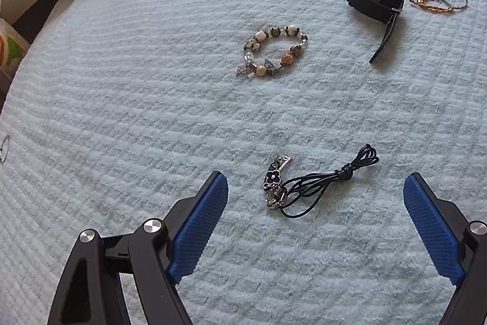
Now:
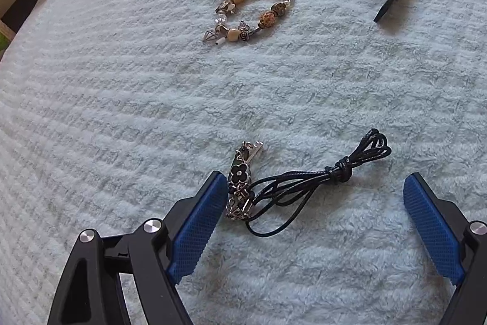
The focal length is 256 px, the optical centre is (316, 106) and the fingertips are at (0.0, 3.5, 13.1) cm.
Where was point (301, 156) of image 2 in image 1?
[317, 163]
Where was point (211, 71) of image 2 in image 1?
[245, 100]
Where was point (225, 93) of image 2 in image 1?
[259, 117]
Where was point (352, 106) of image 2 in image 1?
[352, 128]
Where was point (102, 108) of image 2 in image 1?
[150, 125]
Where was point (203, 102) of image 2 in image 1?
[242, 124]
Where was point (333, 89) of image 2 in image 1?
[339, 116]
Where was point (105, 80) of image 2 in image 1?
[149, 101]
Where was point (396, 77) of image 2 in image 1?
[384, 107]
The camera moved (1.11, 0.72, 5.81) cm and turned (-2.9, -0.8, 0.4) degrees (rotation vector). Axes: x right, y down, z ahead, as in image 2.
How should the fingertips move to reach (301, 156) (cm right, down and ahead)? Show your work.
Same point in image 1: (317, 163)
Lens distortion: small
Corrected for the turn = (317, 163) rotated by (2.9, 0.8, -0.4) degrees = (321, 150)
Disparity in x = 321 - 301 = 20 px
Pixels from centre = 321 - 316 = 5 px
Depth = (focal length · move right - pixels from centre · move ahead) / disparity = (256 · 1.11 - 5 · 5.81) / 20 = (284.16 - 29.05) / 20 = 255.11 / 20 = 12.8 cm
Right of the camera = (x - centre x) · depth / focal length = (301 - 316) · 12.8 / 256 = -0.8 cm
Down from the camera = (y - centre y) · depth / focal length = (156 - 106) · 12.8 / 256 = 2.5 cm
Offset = (right, down, depth) - fingertips = (-0.8, 2.5, 12.8) - (0.0, 3.5, 13.1) = (-0.8, -1.0, -0.3) cm
Between the fingers? yes
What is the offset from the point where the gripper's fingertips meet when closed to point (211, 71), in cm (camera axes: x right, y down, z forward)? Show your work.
Same point in image 1: (245, 100)
Lens distortion: too large to triangulate
Depth by eye ≈ 15.4 cm
Right of the camera ≈ -6.8 cm
Down from the camera ≈ -2.3 cm
Offset = (right, down, depth) - fingertips = (-6.8, -2.3, 15.4) - (0.0, 3.5, 13.1) = (-6.8, -5.8, 2.3) cm
Between the fingers? no
